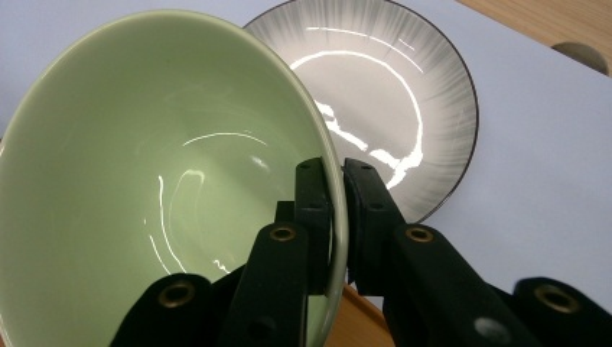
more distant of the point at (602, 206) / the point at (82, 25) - the point at (82, 25)
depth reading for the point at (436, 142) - 21.2 cm
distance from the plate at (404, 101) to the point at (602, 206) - 14.6 cm
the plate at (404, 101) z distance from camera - 22.7 cm
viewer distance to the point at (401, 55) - 23.2 cm
